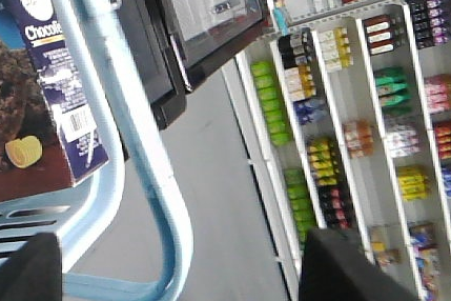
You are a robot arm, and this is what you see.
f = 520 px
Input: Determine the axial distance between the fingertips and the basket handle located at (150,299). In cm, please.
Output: Approximately 6.1 cm
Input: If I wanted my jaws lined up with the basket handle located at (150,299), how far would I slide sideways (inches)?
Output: 0.5 in to the left
